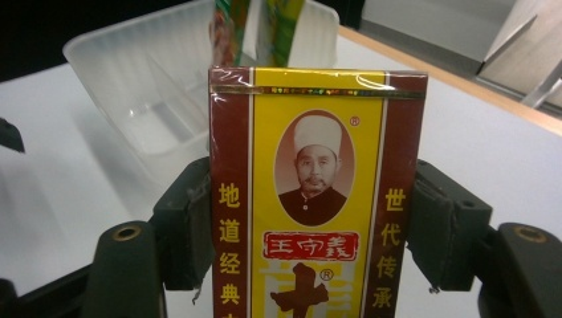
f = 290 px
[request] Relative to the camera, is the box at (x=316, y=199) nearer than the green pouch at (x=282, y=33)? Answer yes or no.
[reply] yes
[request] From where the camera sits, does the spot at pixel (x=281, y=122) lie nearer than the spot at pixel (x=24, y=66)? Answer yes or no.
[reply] yes
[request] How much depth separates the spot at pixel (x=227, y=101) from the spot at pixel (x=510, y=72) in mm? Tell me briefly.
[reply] 1452 millimetres, approximately.
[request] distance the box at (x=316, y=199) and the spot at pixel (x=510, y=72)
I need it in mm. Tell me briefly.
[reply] About 1951 millimetres apart.
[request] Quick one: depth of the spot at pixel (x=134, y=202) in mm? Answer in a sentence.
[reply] It's roughly 252 millimetres from the lens.
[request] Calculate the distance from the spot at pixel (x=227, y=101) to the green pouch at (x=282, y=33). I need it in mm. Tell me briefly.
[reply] Around 197 millimetres.
